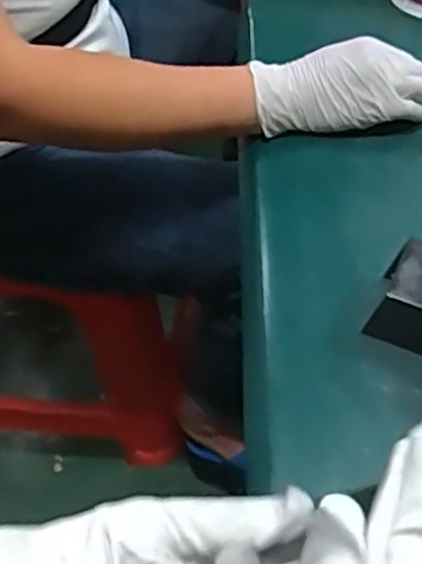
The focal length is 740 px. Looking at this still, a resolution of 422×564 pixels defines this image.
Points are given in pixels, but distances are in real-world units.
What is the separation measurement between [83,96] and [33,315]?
89.3cm

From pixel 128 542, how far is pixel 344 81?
44.3cm

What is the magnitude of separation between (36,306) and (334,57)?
0.915 metres

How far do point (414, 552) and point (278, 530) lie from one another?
0.193ft

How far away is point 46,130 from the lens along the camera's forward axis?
0.595 metres

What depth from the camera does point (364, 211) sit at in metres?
0.604

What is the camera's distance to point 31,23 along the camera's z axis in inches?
27.05

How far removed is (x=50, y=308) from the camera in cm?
141.1

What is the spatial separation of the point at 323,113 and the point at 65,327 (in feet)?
2.942

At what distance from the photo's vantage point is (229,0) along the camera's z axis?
35.88 inches

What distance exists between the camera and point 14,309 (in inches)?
55.35

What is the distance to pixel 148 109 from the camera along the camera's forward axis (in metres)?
0.592

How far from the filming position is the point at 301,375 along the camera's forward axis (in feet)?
1.736

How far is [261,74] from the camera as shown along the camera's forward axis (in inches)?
24.92

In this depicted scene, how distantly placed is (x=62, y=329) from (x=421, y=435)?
3.903 ft

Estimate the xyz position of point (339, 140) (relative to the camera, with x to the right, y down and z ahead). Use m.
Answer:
(0.117, -0.128, 0.650)

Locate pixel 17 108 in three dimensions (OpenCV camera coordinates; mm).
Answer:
(-149, -135, 571)

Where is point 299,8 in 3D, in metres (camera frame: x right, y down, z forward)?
(0.098, -0.306, 0.789)
